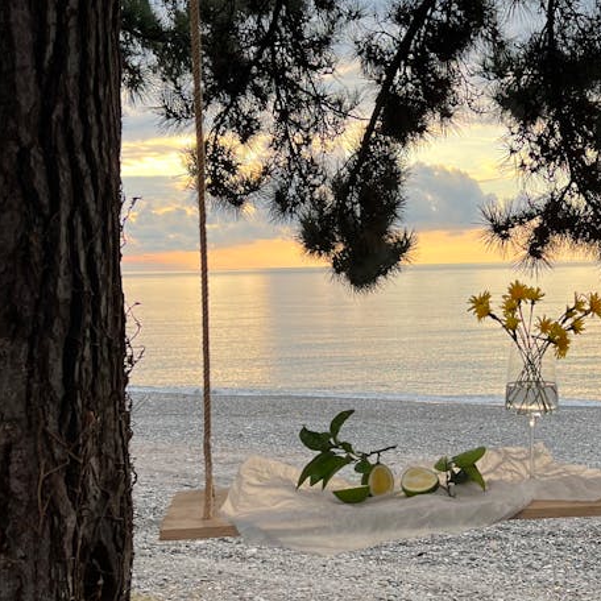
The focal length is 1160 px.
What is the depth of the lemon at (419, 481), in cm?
218.9
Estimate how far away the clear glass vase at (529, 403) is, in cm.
228.3
